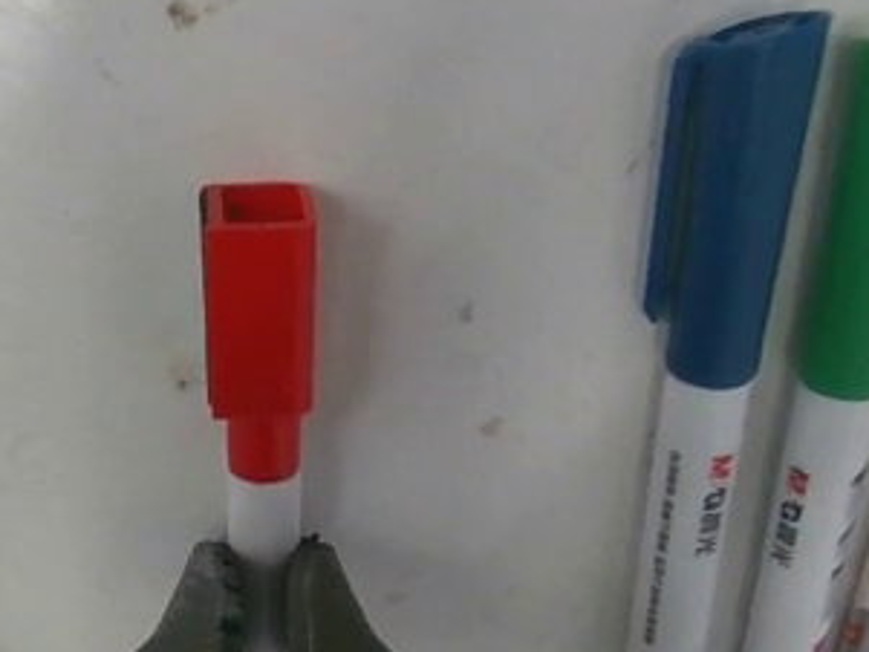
How wide is the red cap from the gripper's point of view, in centimetres? Leave out the unit.
Answer:
1.2
Looking at this picture, how long is the red cap, in centimetres? Leave out the unit.
Answer:
3.4
